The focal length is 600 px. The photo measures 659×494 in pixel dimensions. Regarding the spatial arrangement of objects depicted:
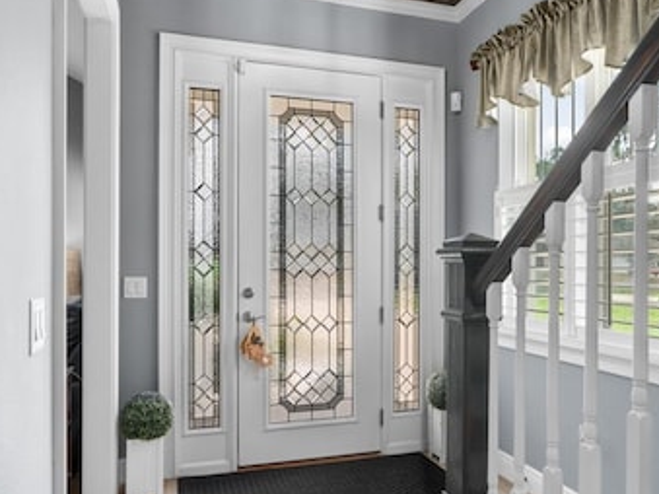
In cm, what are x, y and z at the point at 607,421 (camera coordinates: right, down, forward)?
(116, 73, 243)

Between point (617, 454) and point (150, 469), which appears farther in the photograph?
point (150, 469)

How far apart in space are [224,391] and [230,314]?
0.43 m

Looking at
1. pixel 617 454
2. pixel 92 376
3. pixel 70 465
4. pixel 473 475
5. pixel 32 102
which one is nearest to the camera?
pixel 32 102

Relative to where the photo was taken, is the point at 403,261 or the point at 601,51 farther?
the point at 403,261

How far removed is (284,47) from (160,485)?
7.87 ft

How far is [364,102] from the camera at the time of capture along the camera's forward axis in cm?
356

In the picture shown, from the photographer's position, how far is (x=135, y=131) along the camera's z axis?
10.5 ft

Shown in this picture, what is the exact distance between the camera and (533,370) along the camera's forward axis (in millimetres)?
2935

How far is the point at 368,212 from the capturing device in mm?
3537

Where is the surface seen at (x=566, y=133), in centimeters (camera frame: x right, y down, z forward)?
(115, -55, 286)

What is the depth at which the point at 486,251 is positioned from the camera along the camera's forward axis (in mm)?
1558

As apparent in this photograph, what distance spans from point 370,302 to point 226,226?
94 centimetres

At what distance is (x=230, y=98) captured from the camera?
132 inches

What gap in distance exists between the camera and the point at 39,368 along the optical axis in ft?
4.53

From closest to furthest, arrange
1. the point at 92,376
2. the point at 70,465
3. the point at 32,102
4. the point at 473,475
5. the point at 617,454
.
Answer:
1. the point at 32,102
2. the point at 473,475
3. the point at 617,454
4. the point at 92,376
5. the point at 70,465

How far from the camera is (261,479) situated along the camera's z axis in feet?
10.5

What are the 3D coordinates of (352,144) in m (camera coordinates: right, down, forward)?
(0.14, -0.60, 3.54)

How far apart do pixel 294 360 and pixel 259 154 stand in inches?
46.4

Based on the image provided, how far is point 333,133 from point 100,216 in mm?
1381

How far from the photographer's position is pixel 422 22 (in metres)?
3.70

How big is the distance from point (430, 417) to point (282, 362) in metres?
0.94

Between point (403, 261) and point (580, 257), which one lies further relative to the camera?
point (403, 261)
